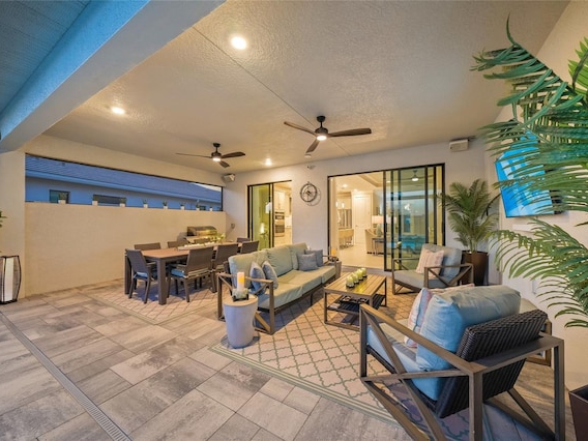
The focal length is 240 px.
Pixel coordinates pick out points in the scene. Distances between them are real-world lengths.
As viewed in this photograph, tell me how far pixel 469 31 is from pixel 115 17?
2.71 meters

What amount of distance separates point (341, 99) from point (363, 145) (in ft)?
6.95

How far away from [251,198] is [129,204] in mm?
3239

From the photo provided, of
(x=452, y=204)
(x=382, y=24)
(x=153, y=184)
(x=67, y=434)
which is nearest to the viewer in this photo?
(x=67, y=434)

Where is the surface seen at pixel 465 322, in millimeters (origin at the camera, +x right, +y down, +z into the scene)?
(919, 543, 1219)

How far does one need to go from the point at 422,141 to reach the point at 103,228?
23.1 feet

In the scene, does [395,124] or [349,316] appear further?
[395,124]

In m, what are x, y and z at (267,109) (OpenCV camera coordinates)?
(-0.36, -1.59, 3.38)

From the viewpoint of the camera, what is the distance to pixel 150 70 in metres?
2.54

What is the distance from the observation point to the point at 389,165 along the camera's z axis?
5.40 meters

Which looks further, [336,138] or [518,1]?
[336,138]

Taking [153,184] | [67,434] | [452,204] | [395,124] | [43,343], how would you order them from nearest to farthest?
[67,434] < [43,343] < [395,124] < [452,204] < [153,184]

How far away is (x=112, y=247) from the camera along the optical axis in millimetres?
5429

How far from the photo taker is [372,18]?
184 cm

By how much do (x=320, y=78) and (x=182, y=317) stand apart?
138 inches

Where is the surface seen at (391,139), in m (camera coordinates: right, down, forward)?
(1.97, -1.62, 4.61)

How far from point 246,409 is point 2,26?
3.69 m

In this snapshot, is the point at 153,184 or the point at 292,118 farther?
the point at 153,184

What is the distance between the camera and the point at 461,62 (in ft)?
7.64

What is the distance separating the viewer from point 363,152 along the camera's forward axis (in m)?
5.60

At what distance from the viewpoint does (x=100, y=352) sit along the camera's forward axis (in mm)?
2478

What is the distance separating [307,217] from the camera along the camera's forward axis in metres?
6.51

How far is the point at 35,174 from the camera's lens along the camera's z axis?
15.1ft
